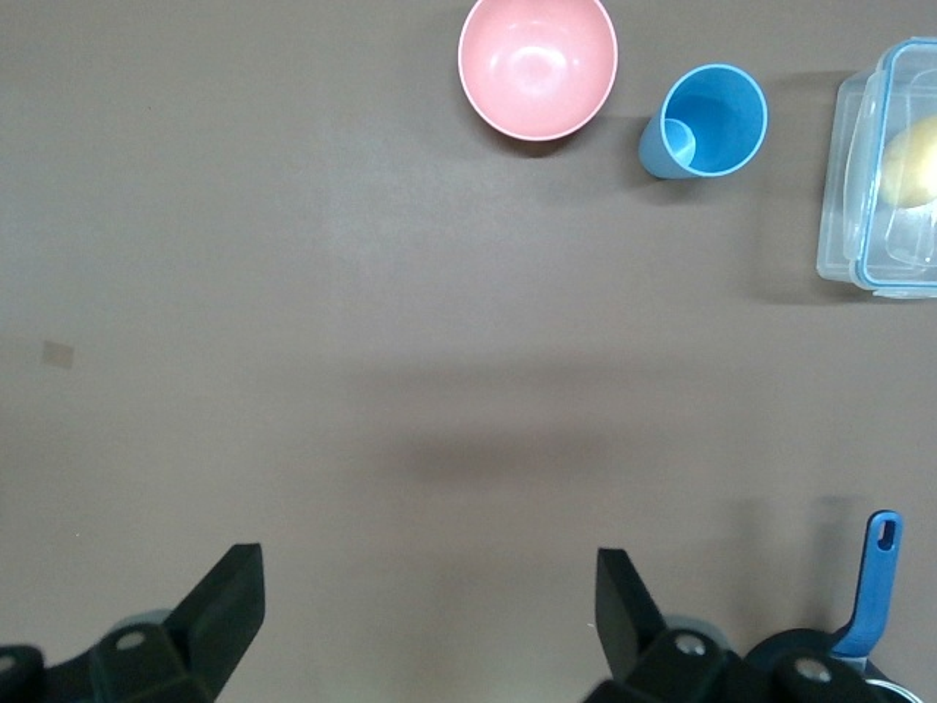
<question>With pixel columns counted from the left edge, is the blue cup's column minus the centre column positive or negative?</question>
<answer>positive</answer>
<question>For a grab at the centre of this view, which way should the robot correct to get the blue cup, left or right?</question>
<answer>right</answer>
